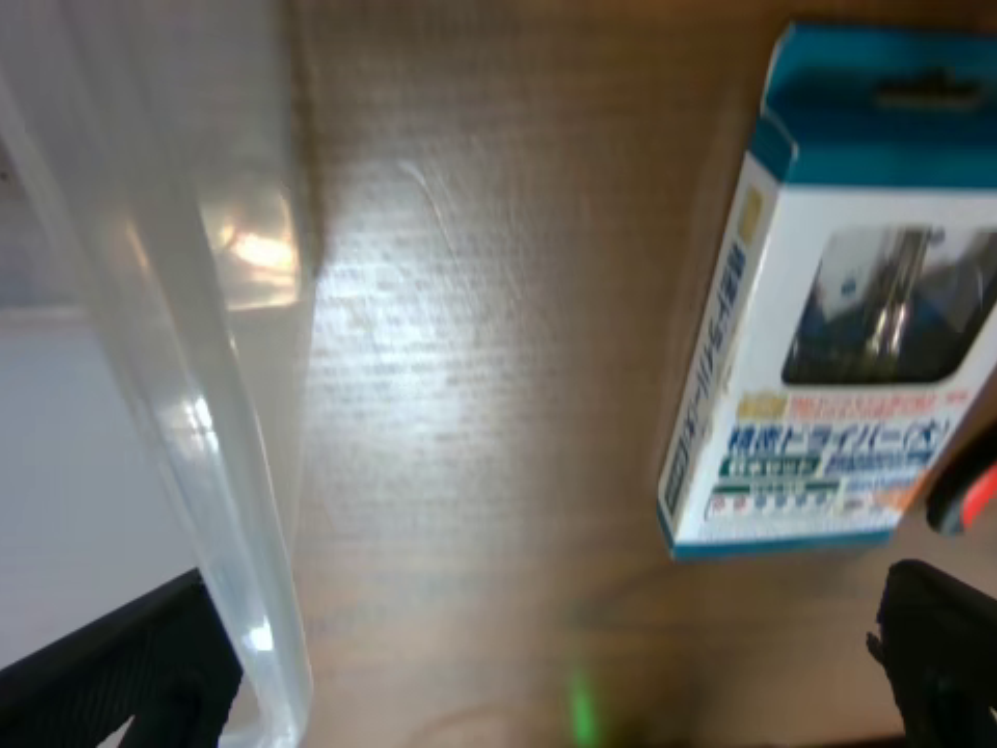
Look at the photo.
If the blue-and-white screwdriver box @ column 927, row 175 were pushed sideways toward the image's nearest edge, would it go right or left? Right
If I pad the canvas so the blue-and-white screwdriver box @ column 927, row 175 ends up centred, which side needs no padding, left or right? Left
